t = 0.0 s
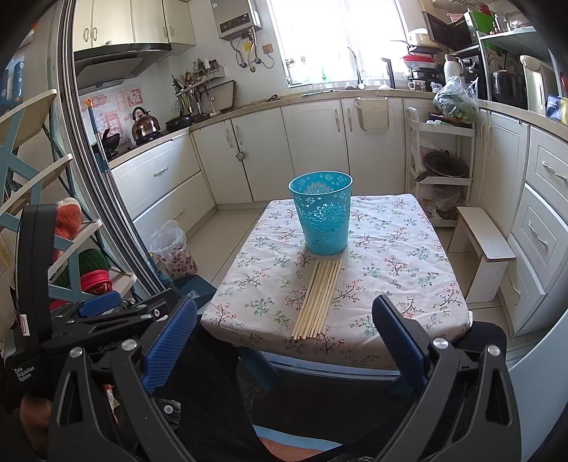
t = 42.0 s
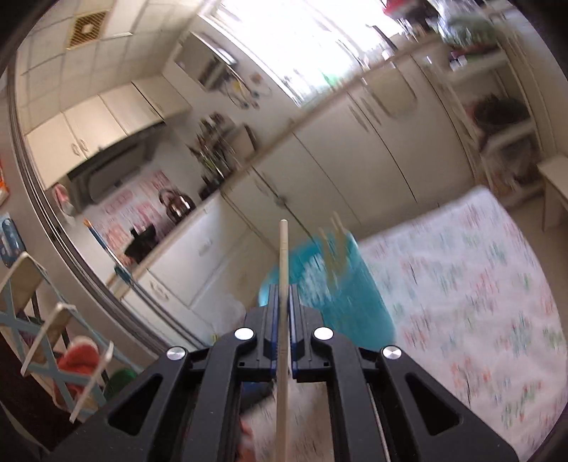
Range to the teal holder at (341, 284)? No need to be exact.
19 cm
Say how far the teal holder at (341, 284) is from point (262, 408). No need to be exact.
27 cm
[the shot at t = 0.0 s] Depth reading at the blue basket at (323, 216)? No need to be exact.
42 cm
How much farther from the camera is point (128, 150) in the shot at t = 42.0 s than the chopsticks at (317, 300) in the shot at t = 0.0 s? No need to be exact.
85 cm
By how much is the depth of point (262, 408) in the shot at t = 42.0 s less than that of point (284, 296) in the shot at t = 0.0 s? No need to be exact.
13 cm
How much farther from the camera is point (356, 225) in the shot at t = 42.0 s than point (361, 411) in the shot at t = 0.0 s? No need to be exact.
80 cm
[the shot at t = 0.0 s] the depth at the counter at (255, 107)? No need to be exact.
121 cm
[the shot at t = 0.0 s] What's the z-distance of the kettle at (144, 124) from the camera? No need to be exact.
123 cm
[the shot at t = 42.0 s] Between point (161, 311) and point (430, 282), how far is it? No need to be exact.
86 cm
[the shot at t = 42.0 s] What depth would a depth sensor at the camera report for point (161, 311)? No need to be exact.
72 cm
